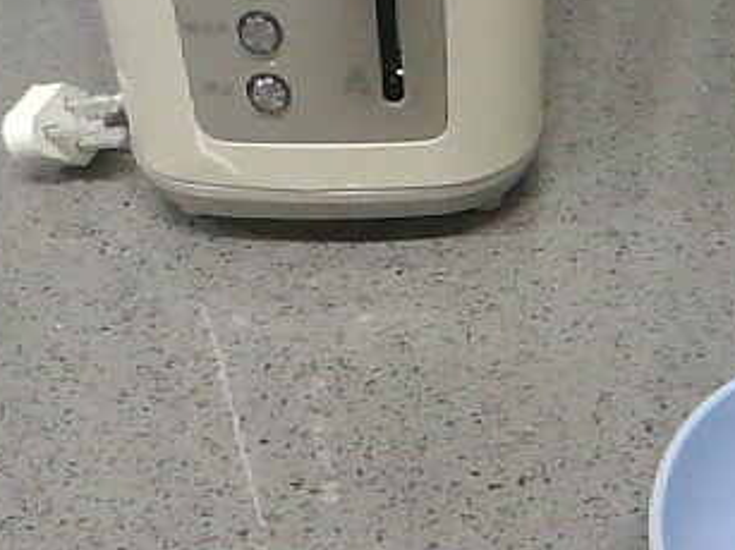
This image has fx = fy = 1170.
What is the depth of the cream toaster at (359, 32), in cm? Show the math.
Physical span ≈ 13.9 cm
Opposite edges: (108, 32), (539, 32)
Span in the image = 539 - 108 = 431 px
Distance from the camera = focal length · physical span / span in the image = 1170 · 13.9 / 431 = 37.7 cm
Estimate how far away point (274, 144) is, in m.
0.391
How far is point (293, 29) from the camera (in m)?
0.364
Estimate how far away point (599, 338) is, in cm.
38.4
